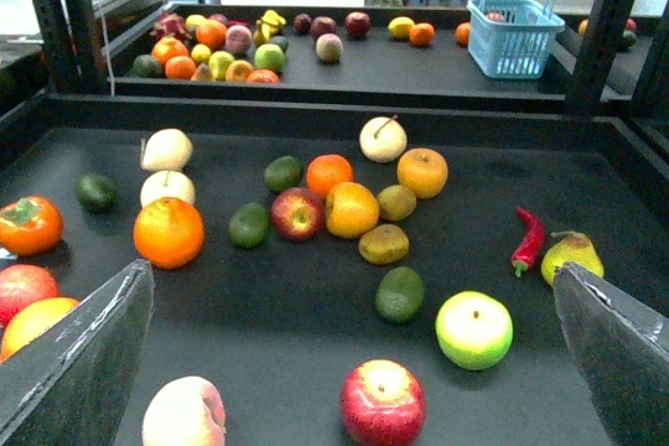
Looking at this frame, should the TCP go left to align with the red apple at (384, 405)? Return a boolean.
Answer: False
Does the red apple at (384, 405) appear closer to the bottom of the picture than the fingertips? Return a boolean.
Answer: True.
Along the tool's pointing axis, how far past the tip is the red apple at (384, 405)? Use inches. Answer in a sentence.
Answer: Only counting the approach direction, the red apple at (384, 405) is forward of the fingertip plane by 8.1 in.
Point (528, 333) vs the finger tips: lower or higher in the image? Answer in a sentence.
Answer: In the image, point (528, 333) appears lower than the finger tips.
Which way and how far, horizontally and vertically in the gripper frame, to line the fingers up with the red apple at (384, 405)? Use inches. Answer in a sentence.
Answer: The alignment correction needed for the red apple at (384, 405) in the gripper's own frame is 2.3 in to the right and 13.5 in down.
